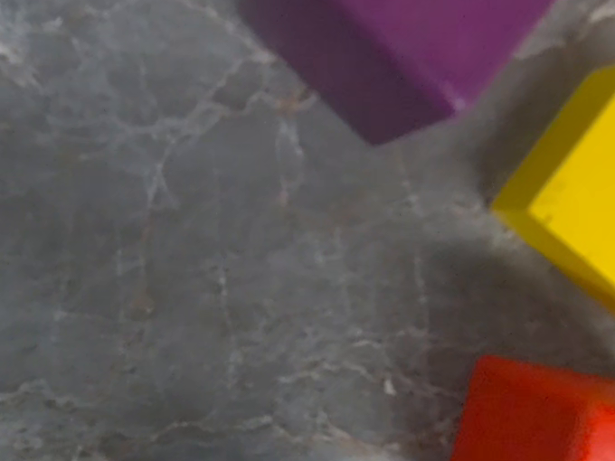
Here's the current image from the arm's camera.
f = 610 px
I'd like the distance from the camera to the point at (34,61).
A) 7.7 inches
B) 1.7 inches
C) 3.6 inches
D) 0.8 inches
C) 3.6 inches
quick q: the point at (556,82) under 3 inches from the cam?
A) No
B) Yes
A) No
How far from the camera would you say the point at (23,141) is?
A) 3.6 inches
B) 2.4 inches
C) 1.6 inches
A) 3.6 inches
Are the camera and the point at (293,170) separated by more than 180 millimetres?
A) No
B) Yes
A) No
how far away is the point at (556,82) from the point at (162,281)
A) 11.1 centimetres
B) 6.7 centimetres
B) 6.7 centimetres
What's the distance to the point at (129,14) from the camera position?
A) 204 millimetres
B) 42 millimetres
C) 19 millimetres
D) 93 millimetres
D) 93 millimetres
